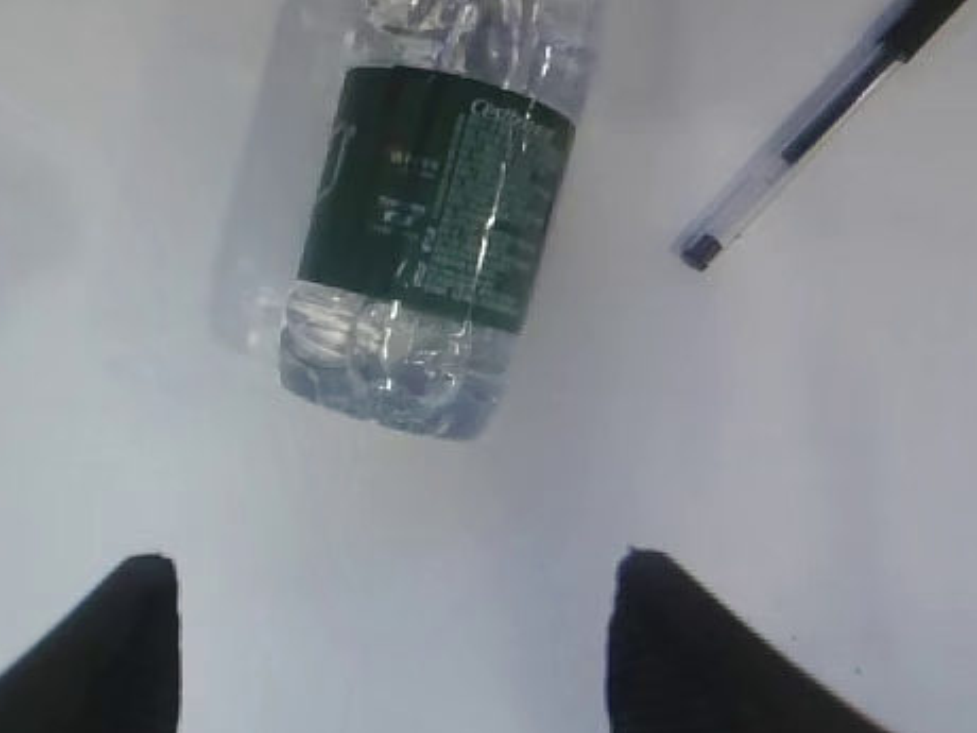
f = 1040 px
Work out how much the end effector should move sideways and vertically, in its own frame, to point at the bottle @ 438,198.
Go 0.5 inches to the right and 0.8 inches up.
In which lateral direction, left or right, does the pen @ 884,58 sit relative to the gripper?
My answer: right.
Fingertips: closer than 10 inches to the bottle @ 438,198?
Yes.
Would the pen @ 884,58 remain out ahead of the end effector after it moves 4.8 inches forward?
Yes.
